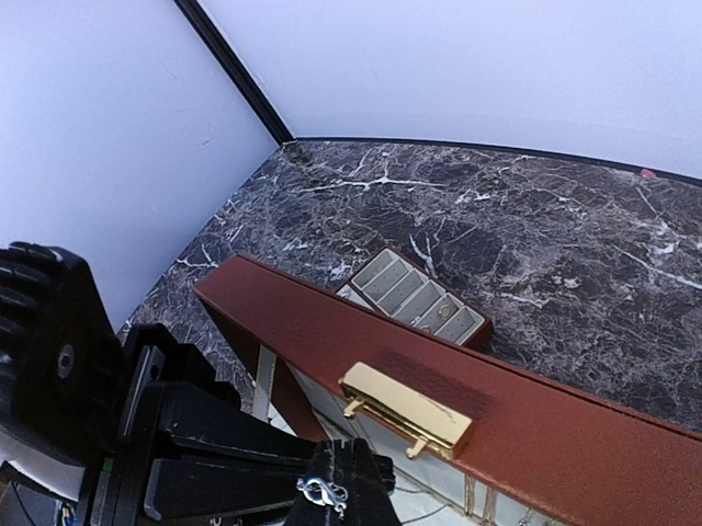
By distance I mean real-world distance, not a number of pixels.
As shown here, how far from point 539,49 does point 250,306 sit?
16.04 inches

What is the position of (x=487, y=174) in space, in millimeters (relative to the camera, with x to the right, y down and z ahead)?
(183, -111, 436)

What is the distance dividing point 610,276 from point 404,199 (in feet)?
0.900

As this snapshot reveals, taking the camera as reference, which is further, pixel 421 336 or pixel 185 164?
pixel 185 164

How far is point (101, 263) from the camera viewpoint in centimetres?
64.4

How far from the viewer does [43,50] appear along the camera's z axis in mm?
453

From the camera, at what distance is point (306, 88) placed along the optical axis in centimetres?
66.0

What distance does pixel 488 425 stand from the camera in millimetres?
71

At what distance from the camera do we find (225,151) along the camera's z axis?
773 millimetres

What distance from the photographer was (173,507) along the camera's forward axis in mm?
87

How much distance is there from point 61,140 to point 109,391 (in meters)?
0.693

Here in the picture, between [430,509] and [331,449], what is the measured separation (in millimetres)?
151

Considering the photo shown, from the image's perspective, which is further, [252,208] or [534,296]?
[252,208]

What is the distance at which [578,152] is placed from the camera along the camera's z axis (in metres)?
0.397

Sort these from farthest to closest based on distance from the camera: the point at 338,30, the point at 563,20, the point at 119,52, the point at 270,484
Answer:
the point at 119,52 → the point at 338,30 → the point at 563,20 → the point at 270,484

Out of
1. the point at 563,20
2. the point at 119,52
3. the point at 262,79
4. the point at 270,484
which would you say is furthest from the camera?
the point at 262,79

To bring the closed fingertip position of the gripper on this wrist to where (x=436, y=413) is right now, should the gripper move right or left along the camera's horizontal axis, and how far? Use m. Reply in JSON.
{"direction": "right", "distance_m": 0.019}

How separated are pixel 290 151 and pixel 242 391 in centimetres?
51.3

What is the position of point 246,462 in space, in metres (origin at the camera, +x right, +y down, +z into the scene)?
(-0.030, 0.062, 0.104)

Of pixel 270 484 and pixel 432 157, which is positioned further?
pixel 432 157

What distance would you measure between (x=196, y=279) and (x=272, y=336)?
54.4 cm

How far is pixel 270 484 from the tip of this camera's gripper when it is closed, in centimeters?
2.7

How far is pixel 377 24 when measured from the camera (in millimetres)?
441

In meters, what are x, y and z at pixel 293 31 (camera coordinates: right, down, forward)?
(-0.080, -0.390, 0.544)

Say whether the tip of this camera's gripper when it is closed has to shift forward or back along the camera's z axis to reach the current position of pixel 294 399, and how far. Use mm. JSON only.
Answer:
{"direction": "forward", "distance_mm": 110}

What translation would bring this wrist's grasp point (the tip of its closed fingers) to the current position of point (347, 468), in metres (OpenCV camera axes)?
(0.001, -0.005, -0.016)

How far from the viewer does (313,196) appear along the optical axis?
59.3 centimetres
